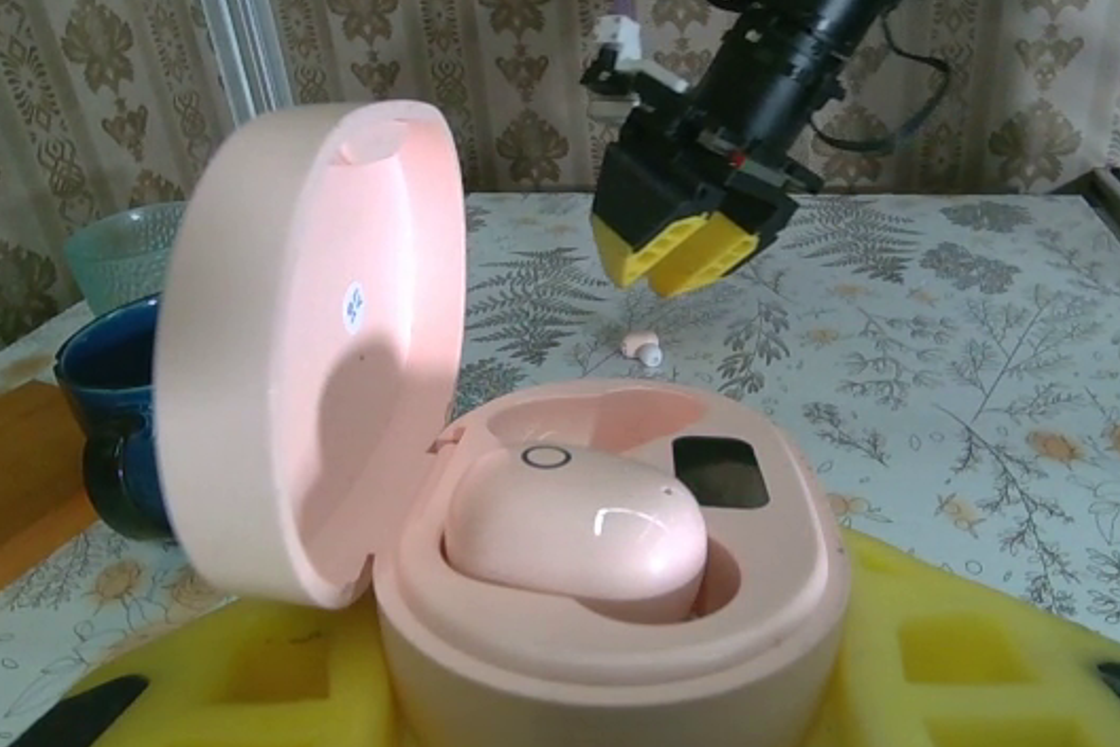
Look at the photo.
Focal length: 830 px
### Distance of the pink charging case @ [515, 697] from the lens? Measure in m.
Around 0.053 m

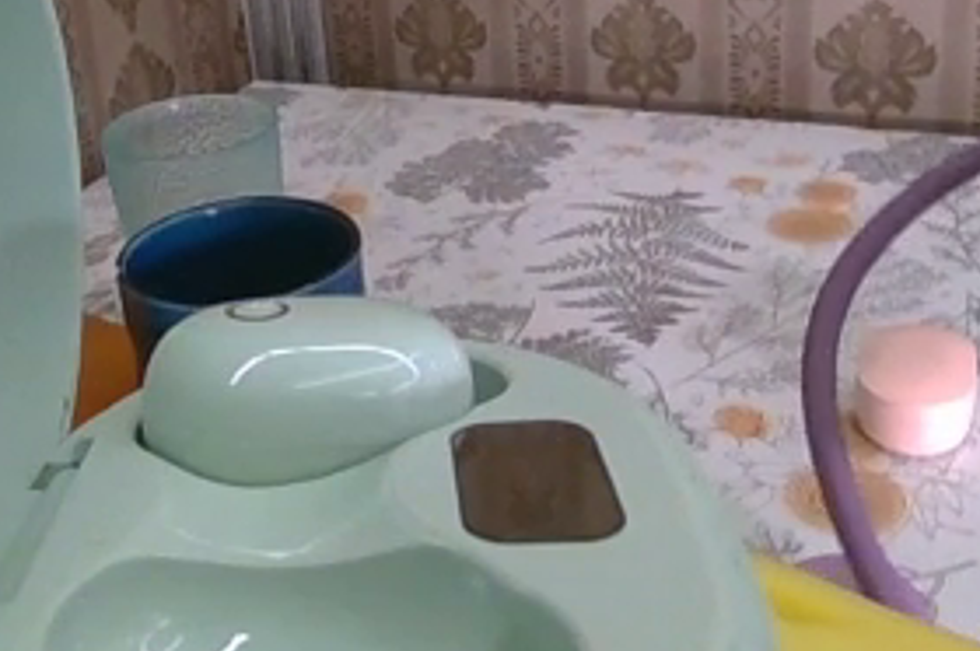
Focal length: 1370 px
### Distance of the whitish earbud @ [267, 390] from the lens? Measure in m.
Around 0.080 m

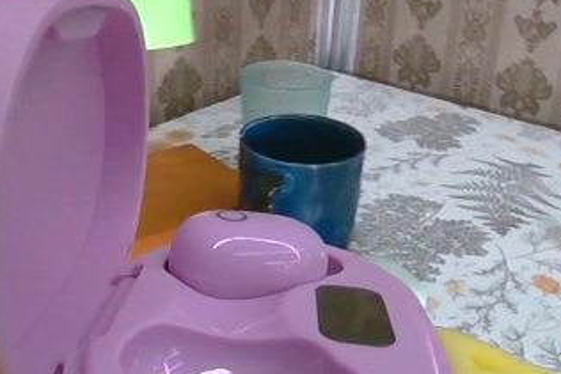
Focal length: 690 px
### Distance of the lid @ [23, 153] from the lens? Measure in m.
Around 0.074 m

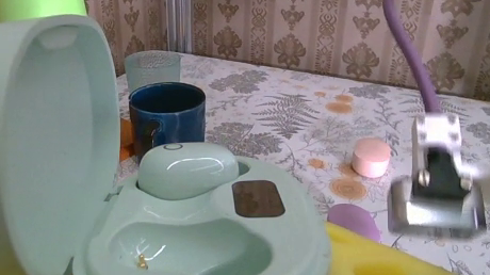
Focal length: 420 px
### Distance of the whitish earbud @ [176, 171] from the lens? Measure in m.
Around 0.080 m

